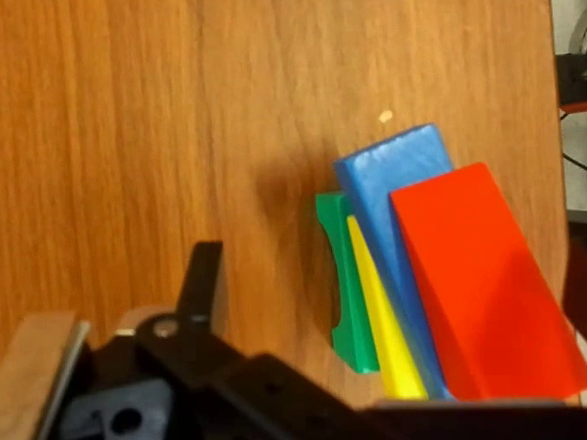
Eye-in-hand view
1. Say the depth of the surface at <87, 277>. Use m.
0.224 m
2. Let me check the distance from the surface at <378, 252> to the surface at <3, 153>. Use m.
0.133 m
3. quick check: the surface at <452, 83> or the green arch block at <352, 310> closer to cam?
the green arch block at <352, 310>
4. Which one's further back, the surface at <3, 153> or the surface at <378, 252>?
the surface at <3, 153>
